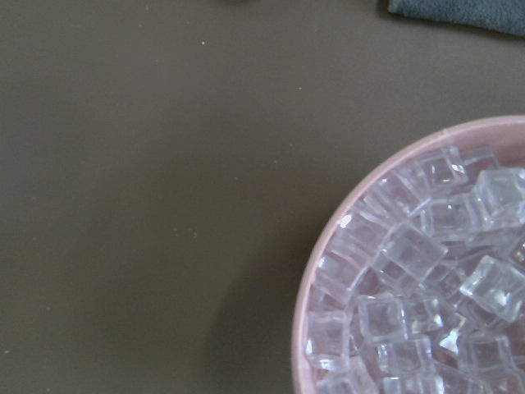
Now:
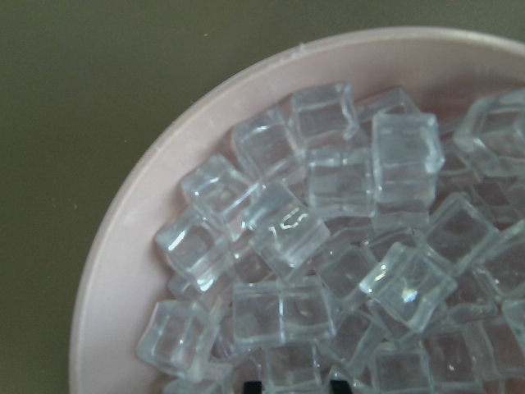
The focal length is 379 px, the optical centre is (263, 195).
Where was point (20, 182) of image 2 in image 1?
[145, 218]
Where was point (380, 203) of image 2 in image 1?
[483, 231]
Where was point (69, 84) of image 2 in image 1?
[183, 133]
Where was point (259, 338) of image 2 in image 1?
[387, 334]
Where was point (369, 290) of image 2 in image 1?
[468, 292]
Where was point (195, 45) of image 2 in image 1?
[289, 97]
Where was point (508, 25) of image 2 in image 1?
out of view
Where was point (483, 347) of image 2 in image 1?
out of view
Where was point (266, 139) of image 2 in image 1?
[398, 188]
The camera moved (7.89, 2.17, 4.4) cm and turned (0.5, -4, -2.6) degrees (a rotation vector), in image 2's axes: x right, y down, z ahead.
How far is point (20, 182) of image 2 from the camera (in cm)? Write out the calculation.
Same point in image 1: (145, 218)
Lens distortion: small
Corrected for the turn = (145, 218) rotated by (-0.5, 4, 2.6) degrees = (172, 216)
Parallax in x = 172 − 20 = 152 px
Pixels from centre = 172 − 263 = -91 px
Depth = (focal length × move right − pixels from centre × move ahead) / parallax = (379 × 7.89 − (-91) × 4.4) / 152 = (2990.31 − (-400.4)) / 152 = 3390.71 / 152 = 22.3 cm
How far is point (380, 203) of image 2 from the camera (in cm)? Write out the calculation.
Same point in image 1: (483, 231)
Lens distortion: small
Corrected for the turn = (483, 231) rotated by (-0.5, 4, 2.6) degrees = (518, 247)
Parallax in x = 518 − 380 = 138 px
Pixels from centre = 518 − 263 = 255 px
Depth = (focal length × move right − pixels from centre × move ahead) / parallax = (379 × 7.89 − 255 × 4.4) / 138 = (2990.31 − 1122) / 138 = 1868.31 / 138 = 13.5 cm
